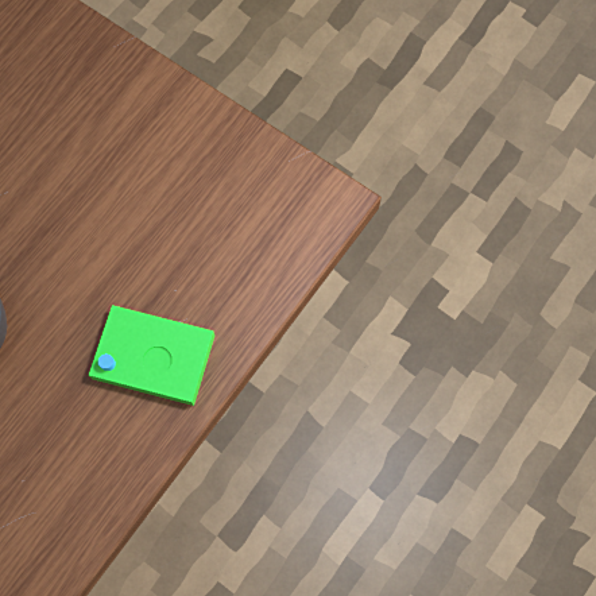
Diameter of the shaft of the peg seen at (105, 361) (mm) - 12 millimetres
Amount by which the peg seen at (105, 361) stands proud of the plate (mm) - 10 millimetres
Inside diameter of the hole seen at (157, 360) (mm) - 25 millimetres
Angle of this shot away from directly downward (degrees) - 19 degrees
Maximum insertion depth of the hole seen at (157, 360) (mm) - 3 millimetres
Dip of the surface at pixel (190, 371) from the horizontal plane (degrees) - 0 degrees
